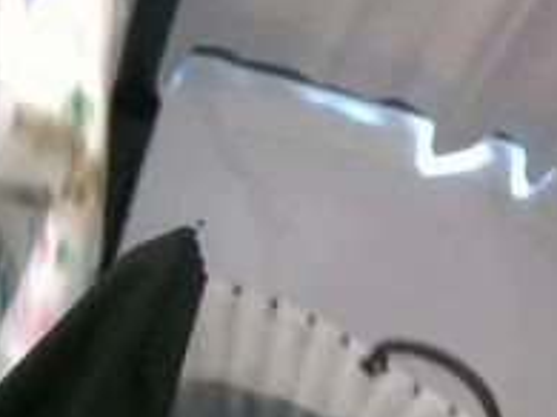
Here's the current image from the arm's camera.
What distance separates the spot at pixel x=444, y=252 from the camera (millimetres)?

1477 mm

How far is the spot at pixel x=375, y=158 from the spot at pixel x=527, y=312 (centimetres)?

35.5 cm

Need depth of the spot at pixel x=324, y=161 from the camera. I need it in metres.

1.501 m

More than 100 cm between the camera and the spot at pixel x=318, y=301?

yes

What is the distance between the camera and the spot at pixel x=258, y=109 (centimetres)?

151.8 cm

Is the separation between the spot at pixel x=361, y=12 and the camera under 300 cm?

yes

